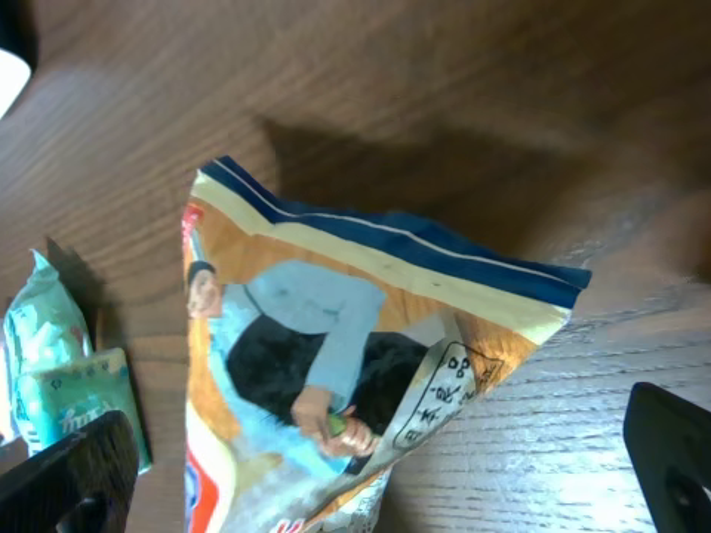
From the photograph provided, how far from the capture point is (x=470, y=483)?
0.17 meters

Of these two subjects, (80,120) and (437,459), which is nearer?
(437,459)

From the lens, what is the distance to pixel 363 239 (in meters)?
0.13

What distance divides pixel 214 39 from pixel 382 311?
0.517ft

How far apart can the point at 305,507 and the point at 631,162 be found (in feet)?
0.39

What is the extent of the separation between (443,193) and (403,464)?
0.10 meters

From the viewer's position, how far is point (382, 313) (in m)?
0.11

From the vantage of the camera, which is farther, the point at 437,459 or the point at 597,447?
the point at 437,459

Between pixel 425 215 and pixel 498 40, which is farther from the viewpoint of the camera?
pixel 425 215

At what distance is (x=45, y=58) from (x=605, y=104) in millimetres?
307

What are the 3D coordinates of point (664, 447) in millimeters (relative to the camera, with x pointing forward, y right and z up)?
(77, 50, -30)

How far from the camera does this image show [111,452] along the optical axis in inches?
3.34

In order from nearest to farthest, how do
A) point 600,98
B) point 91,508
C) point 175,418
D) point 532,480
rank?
point 91,508
point 600,98
point 532,480
point 175,418

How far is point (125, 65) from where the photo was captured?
9.57 inches

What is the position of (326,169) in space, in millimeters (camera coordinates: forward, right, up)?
(181, -11, 37)

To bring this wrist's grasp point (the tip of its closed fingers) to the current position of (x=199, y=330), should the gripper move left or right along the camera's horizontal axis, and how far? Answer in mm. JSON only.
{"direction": "left", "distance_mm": 44}

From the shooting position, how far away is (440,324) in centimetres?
10.4

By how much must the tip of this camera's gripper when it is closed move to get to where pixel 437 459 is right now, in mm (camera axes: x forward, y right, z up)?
(78, 28, -36)

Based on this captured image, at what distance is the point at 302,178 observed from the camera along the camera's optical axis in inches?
7.43

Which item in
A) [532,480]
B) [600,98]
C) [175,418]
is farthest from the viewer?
[175,418]

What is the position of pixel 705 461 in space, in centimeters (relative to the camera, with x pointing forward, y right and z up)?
(7.2, 5.4, -3.0)

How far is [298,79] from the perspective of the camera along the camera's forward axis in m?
0.18

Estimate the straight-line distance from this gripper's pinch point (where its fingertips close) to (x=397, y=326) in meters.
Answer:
0.03

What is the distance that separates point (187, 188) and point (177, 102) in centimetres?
4.0

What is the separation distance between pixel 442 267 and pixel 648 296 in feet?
0.20

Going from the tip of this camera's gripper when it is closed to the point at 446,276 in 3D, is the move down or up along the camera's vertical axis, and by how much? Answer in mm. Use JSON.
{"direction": "up", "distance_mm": 32}

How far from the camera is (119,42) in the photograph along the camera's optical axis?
242mm
